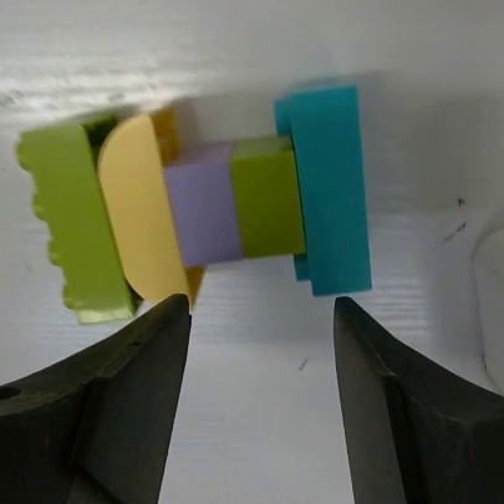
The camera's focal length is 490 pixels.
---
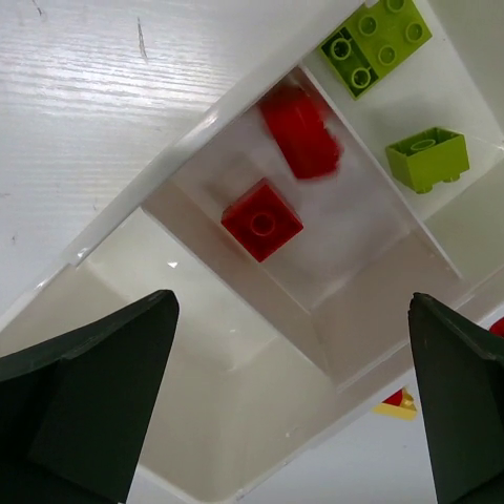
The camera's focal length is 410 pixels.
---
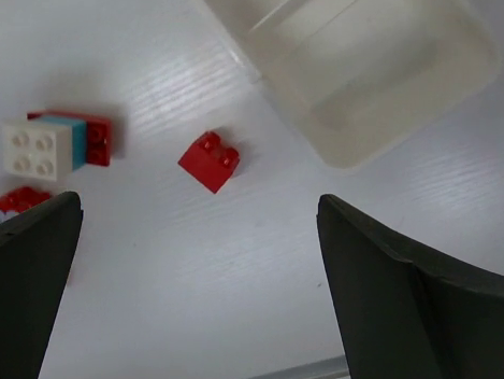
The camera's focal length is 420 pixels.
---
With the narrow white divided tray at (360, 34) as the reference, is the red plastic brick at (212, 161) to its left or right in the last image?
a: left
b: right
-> a: left
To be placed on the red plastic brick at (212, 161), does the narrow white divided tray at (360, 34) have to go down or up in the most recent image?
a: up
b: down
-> b: down
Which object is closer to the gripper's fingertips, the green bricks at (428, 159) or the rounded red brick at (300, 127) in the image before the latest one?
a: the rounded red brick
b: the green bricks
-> a: the rounded red brick
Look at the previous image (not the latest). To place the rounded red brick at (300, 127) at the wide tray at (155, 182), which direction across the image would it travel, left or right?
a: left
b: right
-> a: left
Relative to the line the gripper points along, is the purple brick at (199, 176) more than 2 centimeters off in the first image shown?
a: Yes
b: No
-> a: Yes
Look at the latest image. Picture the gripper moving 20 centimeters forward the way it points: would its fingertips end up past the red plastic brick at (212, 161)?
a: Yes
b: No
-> a: Yes
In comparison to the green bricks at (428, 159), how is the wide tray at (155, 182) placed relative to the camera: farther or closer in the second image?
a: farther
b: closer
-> b: closer
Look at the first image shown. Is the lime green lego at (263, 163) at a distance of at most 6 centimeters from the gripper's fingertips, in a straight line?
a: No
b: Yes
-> b: Yes
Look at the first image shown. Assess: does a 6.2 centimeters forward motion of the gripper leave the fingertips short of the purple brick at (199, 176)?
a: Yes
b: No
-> b: No
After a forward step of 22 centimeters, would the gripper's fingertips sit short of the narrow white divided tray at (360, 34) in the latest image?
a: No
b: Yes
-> a: No
